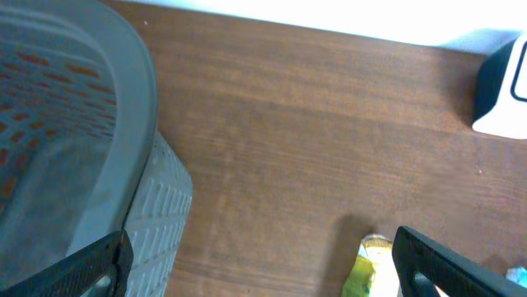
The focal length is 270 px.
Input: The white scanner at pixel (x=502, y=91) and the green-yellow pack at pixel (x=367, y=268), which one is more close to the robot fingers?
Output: The green-yellow pack.
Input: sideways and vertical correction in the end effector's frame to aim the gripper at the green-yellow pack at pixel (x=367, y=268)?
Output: Right 13.1 cm, then down 21.2 cm.
